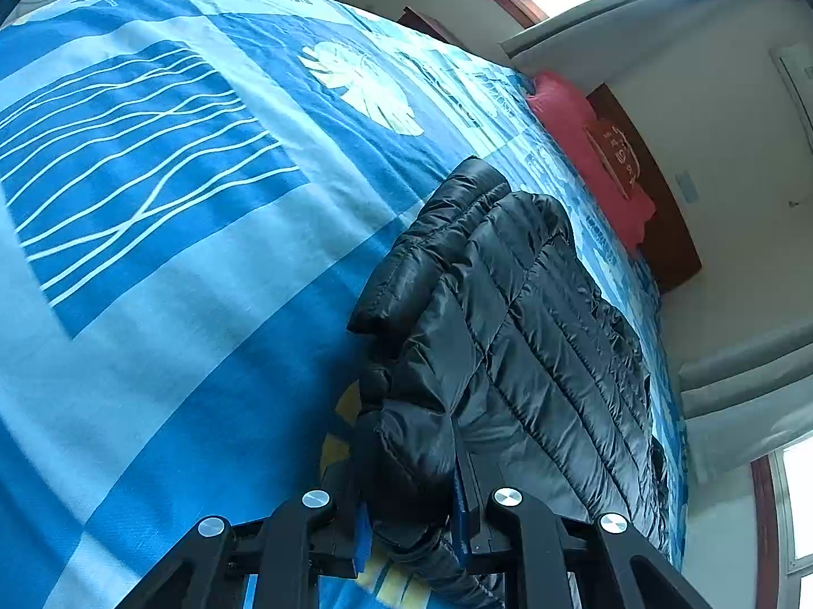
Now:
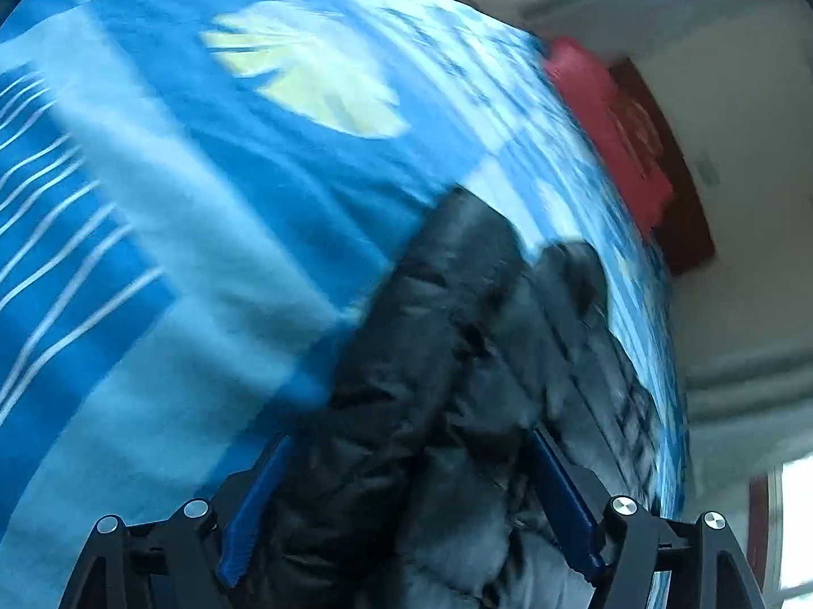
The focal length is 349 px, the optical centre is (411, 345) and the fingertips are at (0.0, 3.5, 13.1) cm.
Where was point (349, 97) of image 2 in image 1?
[386, 109]
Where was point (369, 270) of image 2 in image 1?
[410, 199]
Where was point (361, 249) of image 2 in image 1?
[405, 188]
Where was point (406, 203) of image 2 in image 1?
[429, 173]
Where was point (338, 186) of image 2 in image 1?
[389, 155]
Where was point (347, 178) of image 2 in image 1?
[394, 152]
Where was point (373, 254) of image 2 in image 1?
[412, 192]
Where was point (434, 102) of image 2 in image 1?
[440, 121]
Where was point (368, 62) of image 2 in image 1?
[392, 89]
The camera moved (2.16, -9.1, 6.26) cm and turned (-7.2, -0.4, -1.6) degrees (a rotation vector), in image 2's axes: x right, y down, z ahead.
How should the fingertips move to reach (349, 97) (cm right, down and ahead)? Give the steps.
In image 1: (386, 109)
Lens distortion: too large to triangulate
Depth ≈ 15.5 cm
Right of the camera ≈ -3.4 cm
Down from the camera ≈ -13.7 cm
From the fingertips = (right, down, depth) - fingertips = (-3.4, -13.7, 15.5) - (0.0, 3.5, 13.1) = (-3.4, -17.2, 2.4) cm
Is that point where the fingertips would close? no
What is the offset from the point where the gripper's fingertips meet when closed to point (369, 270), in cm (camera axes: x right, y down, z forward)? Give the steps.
In image 1: (410, 199)
Lens distortion: too large to triangulate
Depth ≈ 14.0 cm
Right of the camera = (x - centre x) · depth / focal length = (369 - 411) · 14.0 / 349 = -1.7 cm
Down from the camera = (y - centre y) · depth / focal length = (270 - 345) · 14.0 / 349 = -3.0 cm
From the fingertips = (right, down, depth) - fingertips = (-1.7, -3.0, 14.0) - (0.0, 3.5, 13.1) = (-1.7, -6.5, 0.9) cm
Is that point where the fingertips would close? no
